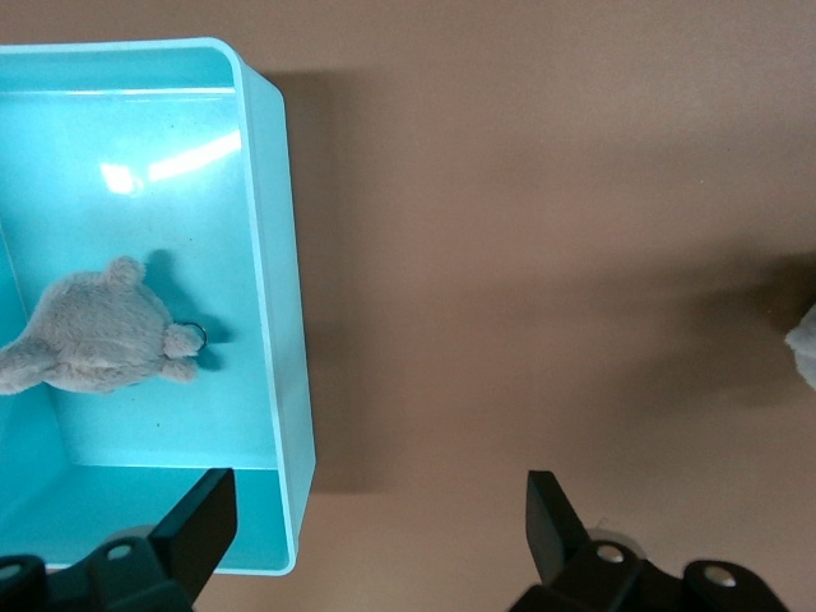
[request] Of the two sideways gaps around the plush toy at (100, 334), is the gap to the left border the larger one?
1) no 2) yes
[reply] 1) no
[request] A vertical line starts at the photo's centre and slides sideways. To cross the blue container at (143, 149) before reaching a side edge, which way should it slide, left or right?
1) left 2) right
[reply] 1) left
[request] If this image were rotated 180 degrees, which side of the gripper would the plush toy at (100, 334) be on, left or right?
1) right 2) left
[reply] 1) right
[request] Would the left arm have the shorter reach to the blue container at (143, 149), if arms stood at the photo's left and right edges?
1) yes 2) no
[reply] 1) yes
